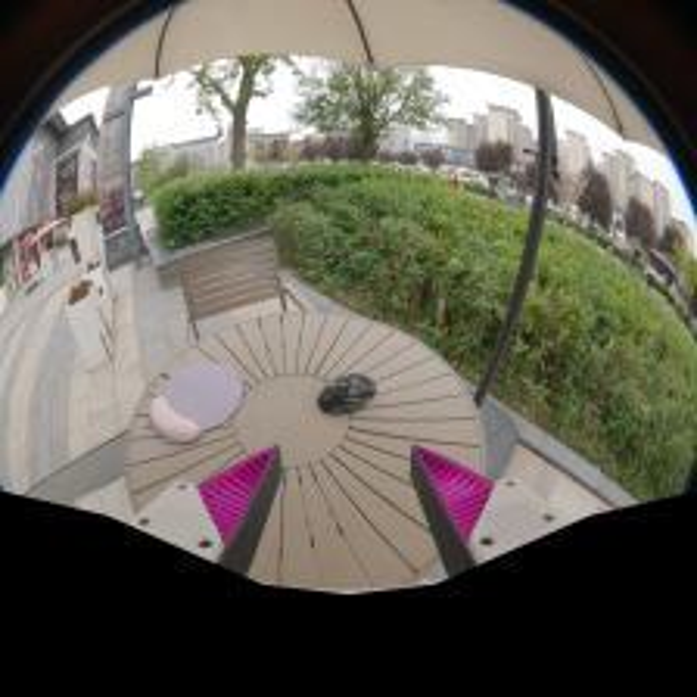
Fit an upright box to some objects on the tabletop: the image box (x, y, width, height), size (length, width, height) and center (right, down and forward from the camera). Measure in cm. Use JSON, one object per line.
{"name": "purple mouse pad", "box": [149, 364, 94, 78], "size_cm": [22.3, 22.2, 2.8], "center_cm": [-35.3, 11.7, 54.7]}

